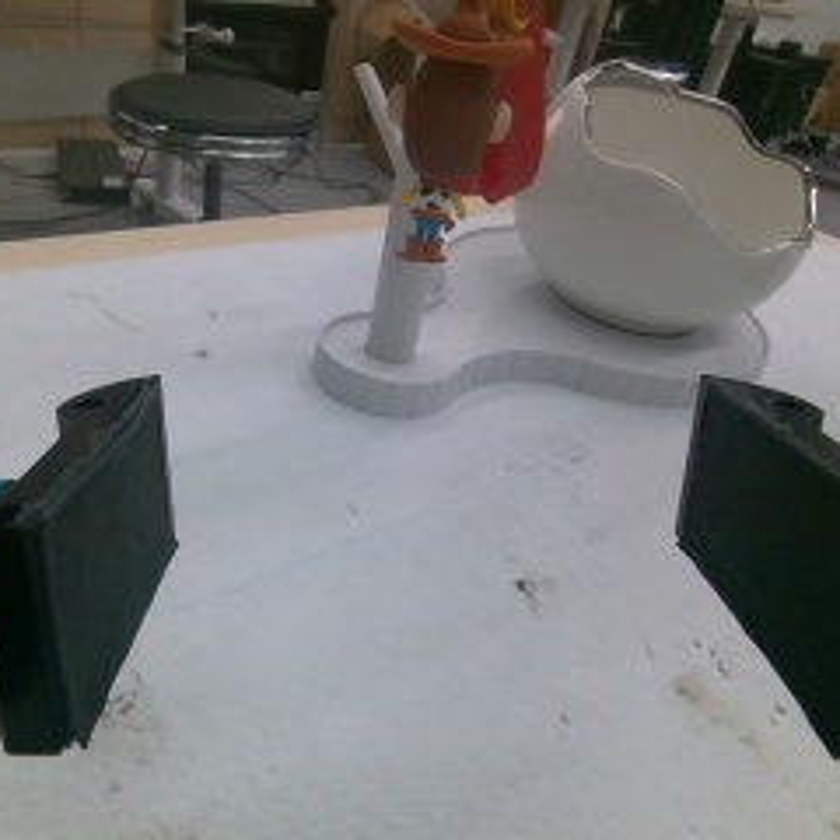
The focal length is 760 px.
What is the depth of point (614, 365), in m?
0.33
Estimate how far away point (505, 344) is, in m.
0.32
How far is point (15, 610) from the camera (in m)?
0.07
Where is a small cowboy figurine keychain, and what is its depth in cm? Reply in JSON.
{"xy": [449, 113], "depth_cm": 21.7}
